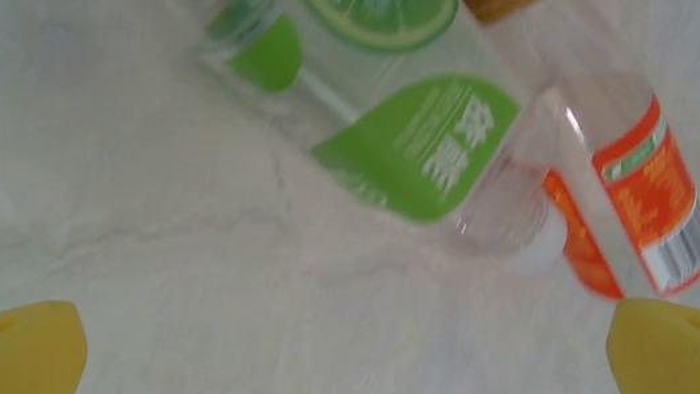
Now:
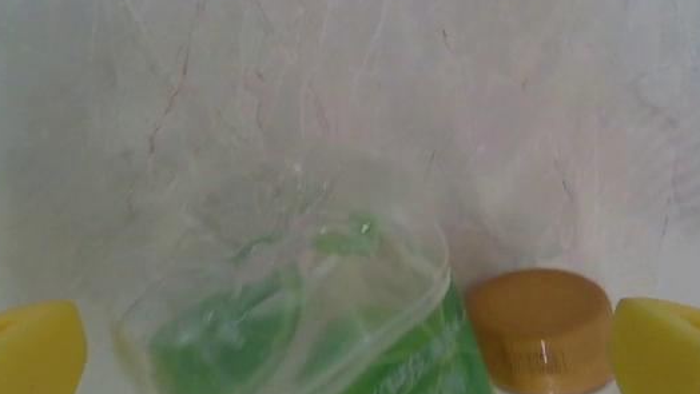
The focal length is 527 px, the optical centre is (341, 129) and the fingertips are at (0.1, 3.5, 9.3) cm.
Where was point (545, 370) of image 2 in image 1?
out of view
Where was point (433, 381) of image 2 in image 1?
out of view
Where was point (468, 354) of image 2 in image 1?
out of view
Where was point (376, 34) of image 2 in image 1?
out of view
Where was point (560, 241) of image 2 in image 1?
out of view
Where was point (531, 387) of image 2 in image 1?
[498, 11]
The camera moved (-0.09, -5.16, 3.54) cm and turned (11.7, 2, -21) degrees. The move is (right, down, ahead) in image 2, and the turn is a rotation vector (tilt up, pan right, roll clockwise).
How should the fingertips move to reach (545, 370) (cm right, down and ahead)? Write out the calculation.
Same point in image 1: out of view, so can't triangulate
Depth ≈ 13.2 cm
Right of the camera = (x - centre x) × depth / focal length = (545 - 341) × 13.2 / 527 = 5.1 cm
Down from the camera = (y - centre y) × depth / focal length = (370 - 129) × 13.2 / 527 = 6.0 cm
From the fingertips = (right, down, depth) - fingertips = (5.1, 6.0, 13.2) - (0.1, 3.5, 9.3) = (5.0, 2.5, 3.9) cm
Between the fingers? no
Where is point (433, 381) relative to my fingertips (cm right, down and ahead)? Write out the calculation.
Same point in image 1: out of view, so can't triangulate
Depth ≈ 9.1 cm
Right of the camera = (x - centre x) × depth / focal length = (433 - 341) × 9.1 / 527 = 1.6 cm
Down from the camera = (y - centre y) × depth / focal length = (381 - 129) × 9.1 / 527 = 4.4 cm
From the fingertips = (right, down, depth) - fingertips = (1.6, 4.4, 9.1) - (0.1, 3.5, 9.3) = (1.5, 0.9, -0.2) cm
Between the fingers? yes
